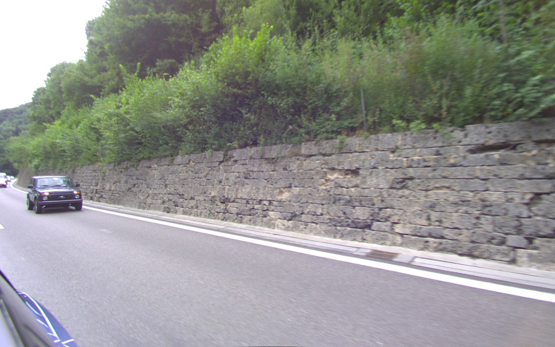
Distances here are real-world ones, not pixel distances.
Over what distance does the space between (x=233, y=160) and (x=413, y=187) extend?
5591mm

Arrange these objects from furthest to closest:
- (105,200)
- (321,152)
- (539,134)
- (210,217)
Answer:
(105,200) → (210,217) → (321,152) → (539,134)

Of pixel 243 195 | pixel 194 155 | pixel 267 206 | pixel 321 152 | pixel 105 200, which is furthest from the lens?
pixel 105 200

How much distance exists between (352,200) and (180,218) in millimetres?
6533

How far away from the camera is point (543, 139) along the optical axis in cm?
447

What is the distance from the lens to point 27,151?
44662 millimetres

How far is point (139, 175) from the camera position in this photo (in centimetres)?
1370

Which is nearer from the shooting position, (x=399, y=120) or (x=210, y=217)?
(x=399, y=120)

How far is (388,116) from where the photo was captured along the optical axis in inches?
257

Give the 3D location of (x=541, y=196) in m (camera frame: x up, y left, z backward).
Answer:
(-0.34, -4.02, -4.31)

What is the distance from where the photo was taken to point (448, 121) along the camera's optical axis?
5.79m

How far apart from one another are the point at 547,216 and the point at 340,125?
158 inches

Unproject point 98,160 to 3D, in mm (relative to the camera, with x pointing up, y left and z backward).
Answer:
(761, 11846, -19499)

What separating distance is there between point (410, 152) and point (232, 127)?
5639 mm

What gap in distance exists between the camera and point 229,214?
8840mm

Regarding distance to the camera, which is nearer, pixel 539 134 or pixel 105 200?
pixel 539 134

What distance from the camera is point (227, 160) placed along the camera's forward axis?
9492 mm

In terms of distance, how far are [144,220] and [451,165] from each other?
945cm

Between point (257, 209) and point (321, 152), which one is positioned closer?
point (321, 152)

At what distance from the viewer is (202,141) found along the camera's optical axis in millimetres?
10982

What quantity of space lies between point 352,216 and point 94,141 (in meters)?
21.6

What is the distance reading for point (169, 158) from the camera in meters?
12.4

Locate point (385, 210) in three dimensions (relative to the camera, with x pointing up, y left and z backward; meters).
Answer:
(-0.74, -2.25, -5.75)
